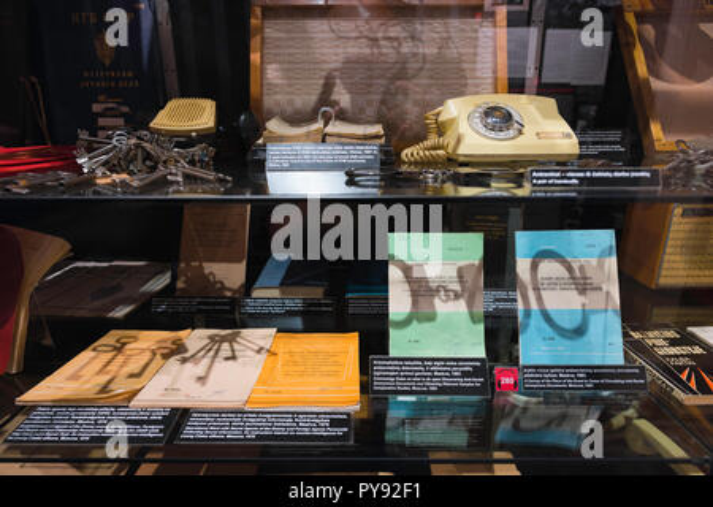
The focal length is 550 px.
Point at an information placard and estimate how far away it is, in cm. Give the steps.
Location: (266, 428)
Endpoints: (181, 430), (352, 426)
Apparent size = sqrt((352 - 181)^2 + (430 - 426)^2) = 171 px
Physical size: about 20.0 cm
Distance from the camera = focal length * physical size / apparent size = 550 * 20.0 / 171 = 64.3 cm
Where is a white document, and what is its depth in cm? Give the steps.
Location: (209, 371)
Endpoints: (133, 407), (276, 331)
Apparent size = sqrt((276 - 133)^2 + (407 - 331)^2) = 162 px
Physical size: about 21.1 cm
Distance from the camera = focal length * physical size / apparent size = 550 * 21.1 / 162 = 71.6 cm
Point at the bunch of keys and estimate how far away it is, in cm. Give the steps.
Location: (146, 159)
Endpoints: (76, 151), (232, 179)
Apparent size = sqrt((232 - 76)^2 + (179 - 151)^2) = 158 px
Physical size: about 20.7 cm
Distance from the camera = focal length * physical size / apparent size = 550 * 20.7 / 158 = 72.1 cm
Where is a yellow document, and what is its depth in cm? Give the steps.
Location: (108, 369)
Endpoints: (19, 404), (189, 333)
Apparent size = sqrt((189 - 19)^2 + (404 - 333)^2) = 184 px
Physical size: about 24.4 cm
Distance from the camera = focal length * physical size / apparent size = 550 * 24.4 / 184 = 72.9 cm
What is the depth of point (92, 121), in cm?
85.1
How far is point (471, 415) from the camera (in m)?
0.700
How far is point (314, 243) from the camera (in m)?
0.943
